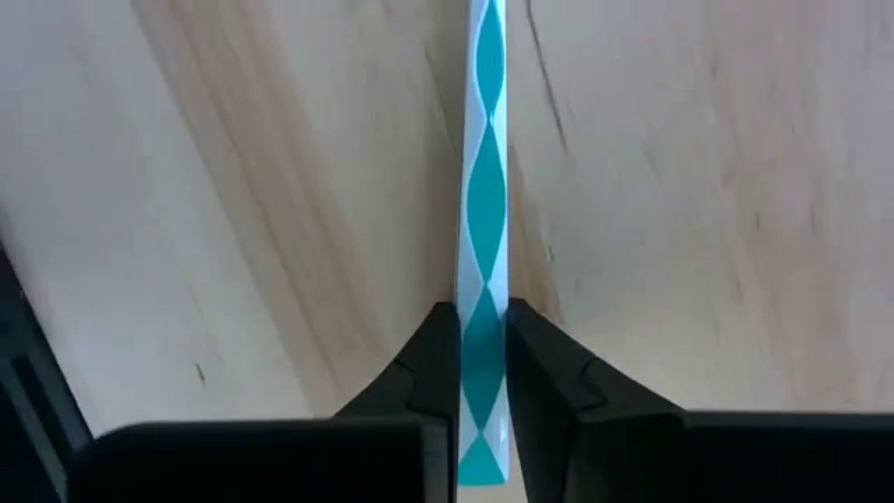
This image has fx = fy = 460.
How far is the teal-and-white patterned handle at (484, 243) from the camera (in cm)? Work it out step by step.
Actual size ~ 1.0 cm
Endpoints: (458, 243), (507, 243)
Size in the image = 507 - 458 = 49 px
Distance = focal length * actual size / size in the image = 460 * 1.0 / 49 = 9.4 cm
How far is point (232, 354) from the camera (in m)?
0.112
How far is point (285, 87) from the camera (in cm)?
9.6
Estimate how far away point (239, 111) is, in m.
0.098
